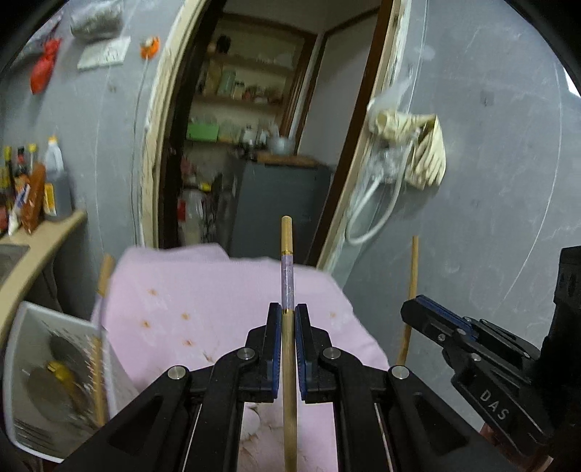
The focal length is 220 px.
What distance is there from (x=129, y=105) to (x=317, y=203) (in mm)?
1033

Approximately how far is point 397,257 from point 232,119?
1703mm

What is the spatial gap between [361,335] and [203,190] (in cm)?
167.1

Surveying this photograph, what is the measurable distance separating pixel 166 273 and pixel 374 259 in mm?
757

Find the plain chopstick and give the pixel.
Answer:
(412, 275)

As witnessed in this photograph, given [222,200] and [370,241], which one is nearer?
[370,241]

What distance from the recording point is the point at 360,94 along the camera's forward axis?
69.4cm

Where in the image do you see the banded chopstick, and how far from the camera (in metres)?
(286, 275), 0.136 metres

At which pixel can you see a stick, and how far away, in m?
(103, 279), 0.124 m

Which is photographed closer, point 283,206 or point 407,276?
point 407,276

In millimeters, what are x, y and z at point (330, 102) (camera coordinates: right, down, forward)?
(287, -987, 1199)

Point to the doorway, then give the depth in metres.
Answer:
[254,145], 1.247 metres

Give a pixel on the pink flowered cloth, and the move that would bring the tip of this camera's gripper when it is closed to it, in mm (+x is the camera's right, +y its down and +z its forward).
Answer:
[203, 309], offset (-136, 57, 212)

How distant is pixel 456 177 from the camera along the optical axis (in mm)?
505

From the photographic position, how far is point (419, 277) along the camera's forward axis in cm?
64.9

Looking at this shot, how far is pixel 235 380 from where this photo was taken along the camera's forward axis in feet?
0.219

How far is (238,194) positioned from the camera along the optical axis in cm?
103.1

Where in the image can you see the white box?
(54, 381)

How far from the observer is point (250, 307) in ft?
1.249

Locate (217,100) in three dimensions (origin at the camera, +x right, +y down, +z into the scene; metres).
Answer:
(-0.580, -1.281, 1.483)

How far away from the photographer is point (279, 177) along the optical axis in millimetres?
1056

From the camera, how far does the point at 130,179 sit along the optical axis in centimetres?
51.9

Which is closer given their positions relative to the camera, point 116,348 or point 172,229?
point 116,348
